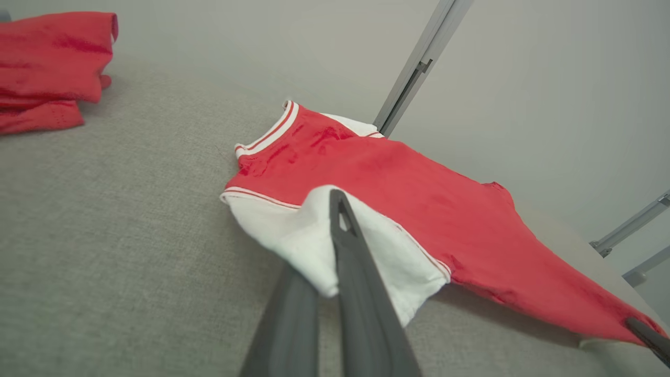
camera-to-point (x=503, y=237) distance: 329 mm
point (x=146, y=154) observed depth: 210 mm
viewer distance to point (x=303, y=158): 280 mm
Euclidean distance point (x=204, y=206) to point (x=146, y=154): 74 mm
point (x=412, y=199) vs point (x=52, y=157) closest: point (x=52, y=157)
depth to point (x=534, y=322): 242 mm
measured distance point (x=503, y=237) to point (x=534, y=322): 112 mm
